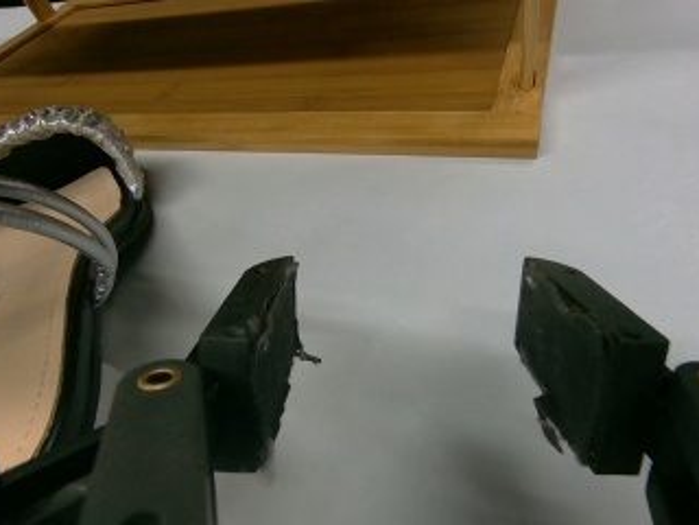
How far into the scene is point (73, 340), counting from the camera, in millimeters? The camera is 118 mm from point (73, 340).
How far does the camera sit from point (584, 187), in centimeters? Point (584, 187) sits about 17.1 cm away.
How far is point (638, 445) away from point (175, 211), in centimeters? Looks like 20.0 cm.
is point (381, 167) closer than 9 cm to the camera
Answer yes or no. no
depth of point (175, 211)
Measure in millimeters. Its depth is about 220 mm.
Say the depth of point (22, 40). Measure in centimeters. Point (22, 40) sits about 43.0 cm away.
